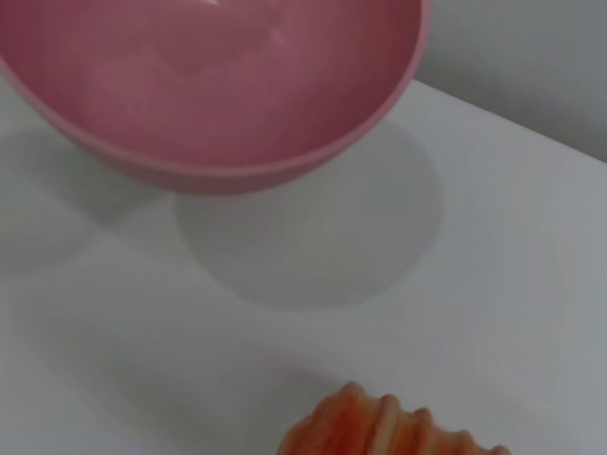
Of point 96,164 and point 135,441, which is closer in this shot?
point 135,441

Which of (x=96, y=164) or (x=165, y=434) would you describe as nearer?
(x=165, y=434)

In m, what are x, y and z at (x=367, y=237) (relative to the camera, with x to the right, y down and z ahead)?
(0.032, 0.005, 0.314)

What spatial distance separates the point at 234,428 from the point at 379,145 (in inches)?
7.72

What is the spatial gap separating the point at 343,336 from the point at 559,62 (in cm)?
23.2

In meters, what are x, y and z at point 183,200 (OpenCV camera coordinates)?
(-0.070, -0.016, 0.318)

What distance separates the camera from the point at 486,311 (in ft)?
0.955

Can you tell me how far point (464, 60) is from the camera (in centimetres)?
40.4

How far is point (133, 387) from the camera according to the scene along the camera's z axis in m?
0.250

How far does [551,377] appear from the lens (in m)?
0.272

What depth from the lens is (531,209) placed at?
0.339 metres

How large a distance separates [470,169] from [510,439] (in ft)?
0.543

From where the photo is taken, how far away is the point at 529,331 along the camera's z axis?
0.286 meters

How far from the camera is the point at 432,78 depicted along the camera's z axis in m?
0.428

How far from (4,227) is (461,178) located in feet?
0.837

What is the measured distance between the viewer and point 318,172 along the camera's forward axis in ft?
1.122

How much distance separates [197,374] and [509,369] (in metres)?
0.145

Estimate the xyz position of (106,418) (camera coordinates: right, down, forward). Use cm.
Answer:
(-8.5, 7.9, 24.2)

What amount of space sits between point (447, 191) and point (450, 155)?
3.1 centimetres

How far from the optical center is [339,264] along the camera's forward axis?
30.0cm

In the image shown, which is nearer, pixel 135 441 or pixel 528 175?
pixel 135 441
